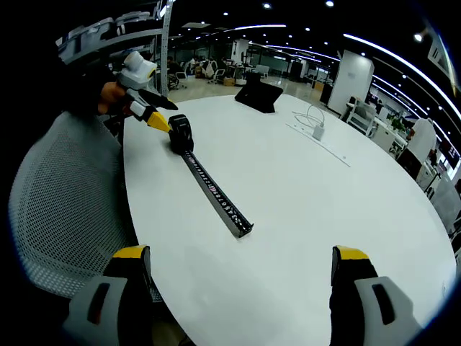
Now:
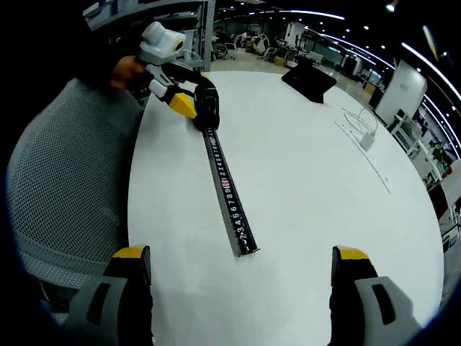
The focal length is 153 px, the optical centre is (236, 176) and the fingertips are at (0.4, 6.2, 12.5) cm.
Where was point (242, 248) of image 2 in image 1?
[240, 229]
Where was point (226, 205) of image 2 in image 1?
[217, 202]
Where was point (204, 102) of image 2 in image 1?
[179, 129]
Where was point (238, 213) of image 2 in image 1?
[228, 205]
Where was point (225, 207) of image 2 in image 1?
[216, 203]
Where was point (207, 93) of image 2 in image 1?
[180, 121]
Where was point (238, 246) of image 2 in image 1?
[236, 228]
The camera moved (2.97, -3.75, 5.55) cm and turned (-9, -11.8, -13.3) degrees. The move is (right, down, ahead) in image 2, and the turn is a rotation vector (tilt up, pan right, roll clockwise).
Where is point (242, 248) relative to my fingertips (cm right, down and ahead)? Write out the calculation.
Match in image 1: (240, 229)
Lens distortion: too large to triangulate
Depth by eye ≈ 16.7 cm
Right of the camera ≈ 0.7 cm
Down from the camera ≈ 8.5 cm
Offset = (right, down, depth) - fingertips = (0.7, 8.5, 16.7) - (0.4, 6.2, 12.5) = (0.3, 2.3, 4.2) cm
Between the fingers? no
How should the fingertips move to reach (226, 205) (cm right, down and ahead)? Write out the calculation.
Match in image 1: (217, 202)
Lens distortion: small
Corrected for the turn = (217, 202) rotated by (9, 11.8, 13.3) degrees = (246, 176)
Shift in y = 176 - 205 = -29 px
Pixels from centre = 176 - 176 = 0 px
Depth = (focal length * move down - pixels from centre * move ahead) / shift = (153 * (-3.75) - 0 * 5.55) / (-29) = (-573.75 - 0) / (-29) = -573.75 / (-29) = 19.8 cm
Right of the camera = (x - centre x) * depth / focal length = (226 - 236) * 19.8 / 153 = -1.3 cm
Down from the camera = (y - centre y) * depth / focal length = (205 - 176) * 19.8 / 153 = 3.8 cm
Offset = (right, down, depth) - fingertips = (-1.3, 3.8, 19.8) - (0.4, 6.2, 12.5) = (-1.7, -2.4, 7.3) cm
Between the fingers? no
